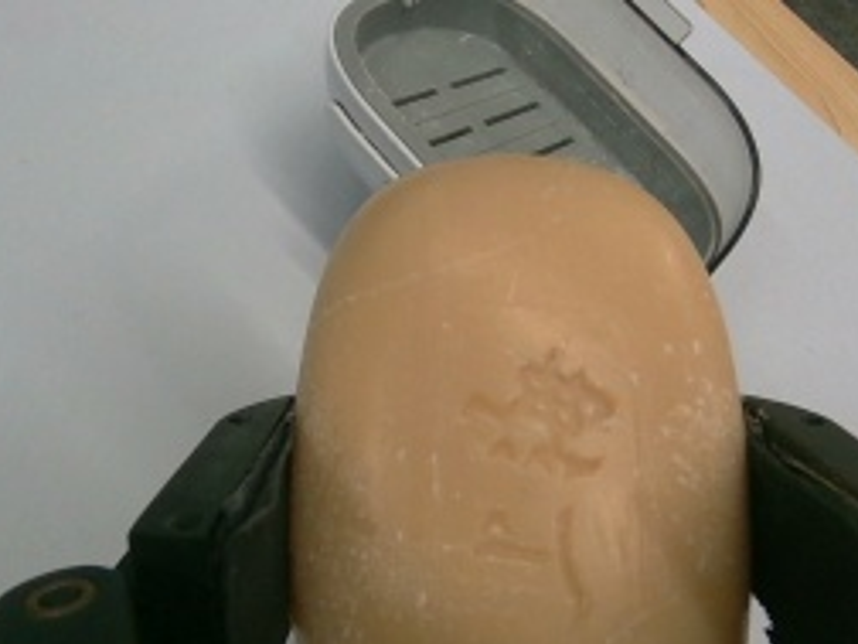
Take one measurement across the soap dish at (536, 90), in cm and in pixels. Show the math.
Actual size ≈ 11.7 cm
Edges: (328, 54), (756, 152)
Apparent size = √((756 - 328)² + (152 - 54)²) = 439 px
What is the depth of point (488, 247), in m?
0.08
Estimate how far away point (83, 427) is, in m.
0.21
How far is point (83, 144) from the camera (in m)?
0.23
